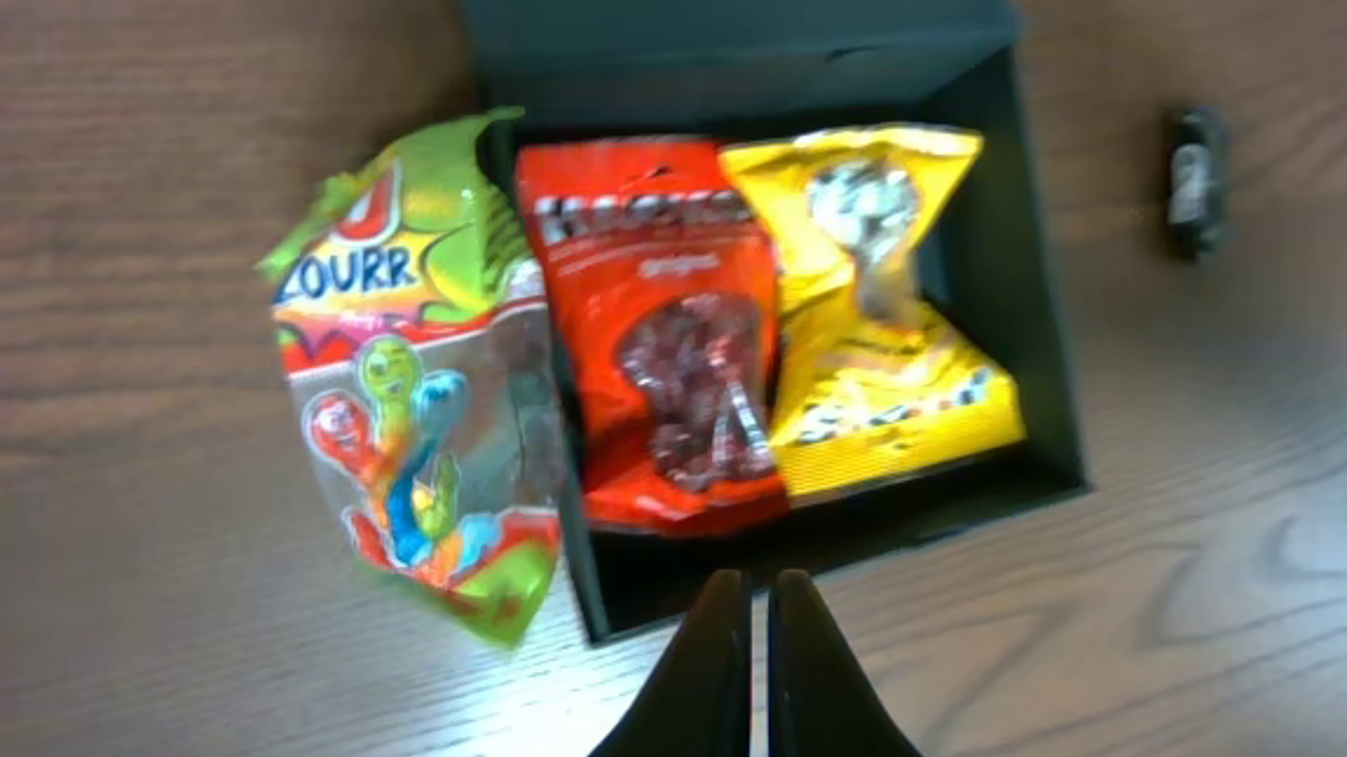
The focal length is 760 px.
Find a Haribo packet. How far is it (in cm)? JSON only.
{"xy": [408, 305], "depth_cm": 21.6}
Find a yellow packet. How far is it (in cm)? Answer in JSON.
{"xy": [893, 397], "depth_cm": 29.7}
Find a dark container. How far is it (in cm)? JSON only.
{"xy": [774, 26], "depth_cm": 26.0}
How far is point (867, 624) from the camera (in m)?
0.353
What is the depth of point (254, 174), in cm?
27.9
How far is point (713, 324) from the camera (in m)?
0.285
